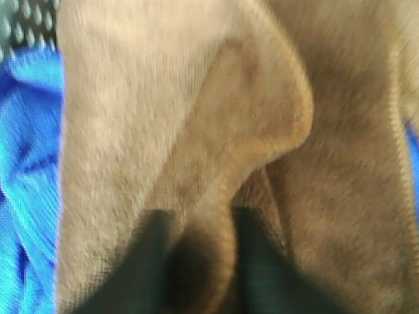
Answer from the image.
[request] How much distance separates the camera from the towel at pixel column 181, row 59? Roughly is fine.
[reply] 0.16 m
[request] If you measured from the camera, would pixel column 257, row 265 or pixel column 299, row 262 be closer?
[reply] Pixel column 257, row 265
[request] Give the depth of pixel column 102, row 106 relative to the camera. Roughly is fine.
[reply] 0.15 m
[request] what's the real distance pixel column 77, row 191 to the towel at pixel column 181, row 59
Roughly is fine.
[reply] 0.06 m
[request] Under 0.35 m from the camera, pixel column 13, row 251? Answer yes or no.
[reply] Yes
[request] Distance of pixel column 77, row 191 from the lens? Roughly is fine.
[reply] 0.15 m
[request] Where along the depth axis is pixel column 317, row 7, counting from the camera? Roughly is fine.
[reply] 0.16 m
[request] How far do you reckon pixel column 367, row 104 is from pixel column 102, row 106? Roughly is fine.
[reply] 0.10 m
